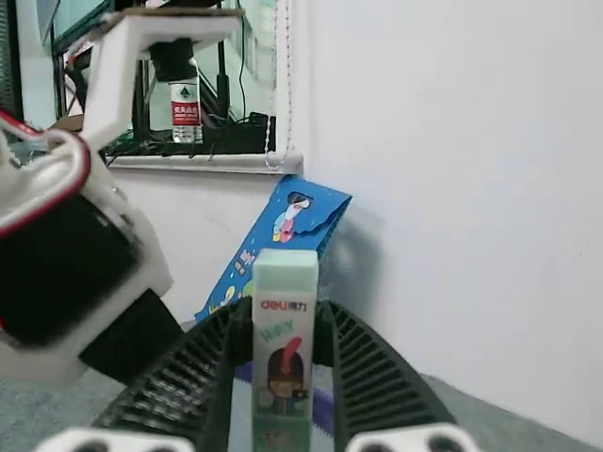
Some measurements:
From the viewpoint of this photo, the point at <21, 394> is 18.9 in away.
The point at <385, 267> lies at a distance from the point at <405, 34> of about 11.5 in.
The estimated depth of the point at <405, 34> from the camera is 20.5 in.
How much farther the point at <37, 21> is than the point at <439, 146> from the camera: 41.0 in.
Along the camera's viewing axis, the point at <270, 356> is 4.6 in out.
